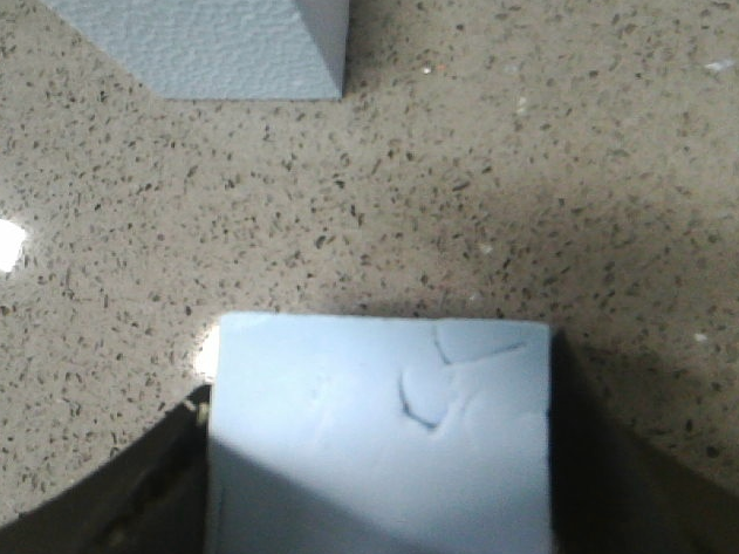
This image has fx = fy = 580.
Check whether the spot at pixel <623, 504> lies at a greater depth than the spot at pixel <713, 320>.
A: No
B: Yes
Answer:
A
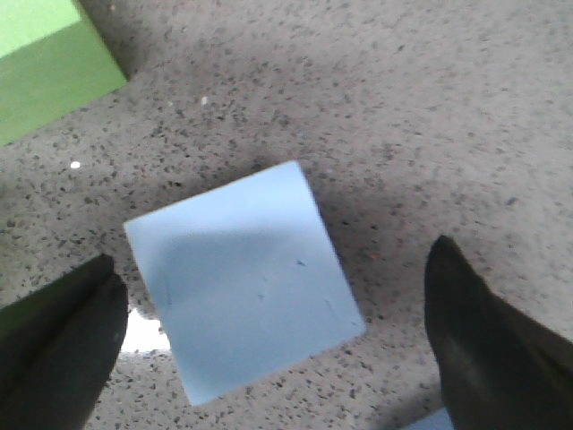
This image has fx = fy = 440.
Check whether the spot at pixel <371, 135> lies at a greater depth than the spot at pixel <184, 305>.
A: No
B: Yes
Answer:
B
